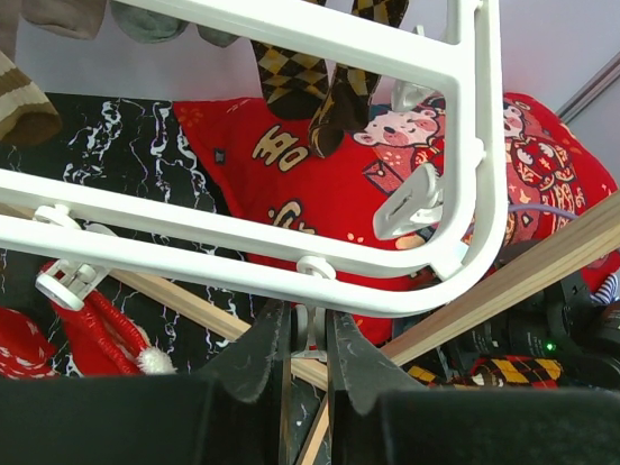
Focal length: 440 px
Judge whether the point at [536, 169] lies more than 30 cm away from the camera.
yes
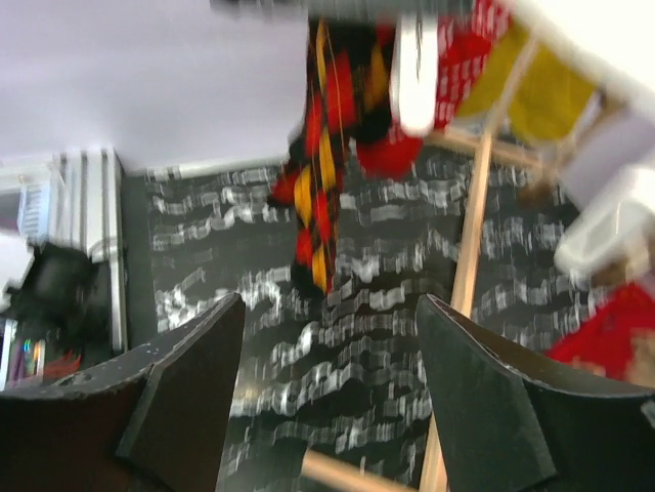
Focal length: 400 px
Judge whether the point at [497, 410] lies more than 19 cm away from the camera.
no
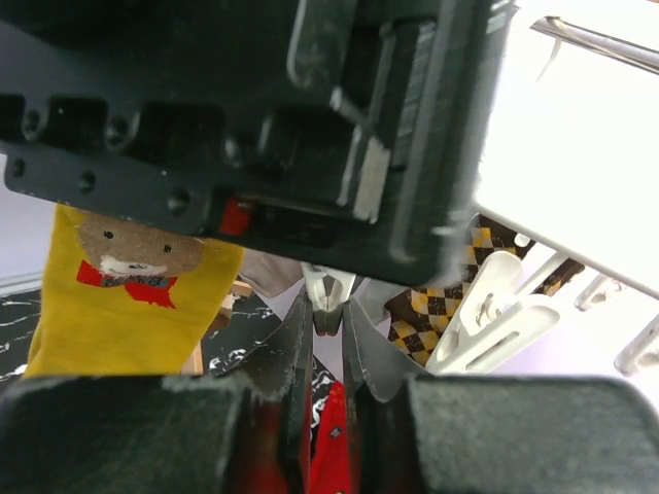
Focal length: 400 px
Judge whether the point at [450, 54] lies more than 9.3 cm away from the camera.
no
